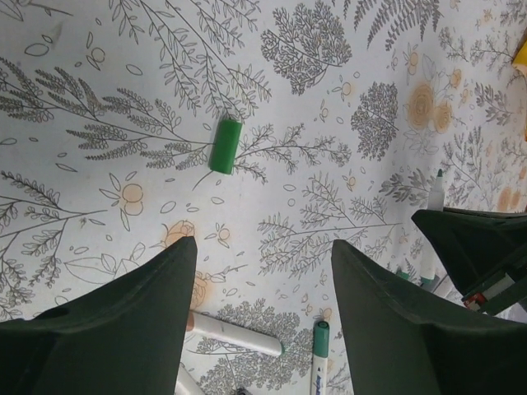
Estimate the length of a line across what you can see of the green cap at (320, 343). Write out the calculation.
Real span ≈ 3.1 cm
Opposite edges: (320, 356), (322, 321)
Apparent span = √((322 - 320)² + (356 - 321)²) = 35 px
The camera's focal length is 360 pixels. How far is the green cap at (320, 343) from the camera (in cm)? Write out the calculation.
Distance from the camera = focal length · real span / apparent span = 360 · 3.1 / 35 = 31.9 cm
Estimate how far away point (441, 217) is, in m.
0.301
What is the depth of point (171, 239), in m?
0.205
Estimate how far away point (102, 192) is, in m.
0.176
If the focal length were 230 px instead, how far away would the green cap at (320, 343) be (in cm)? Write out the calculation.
Distance from the camera = focal length · real span / apparent span = 230 · 3.1 / 35 = 20.4 cm
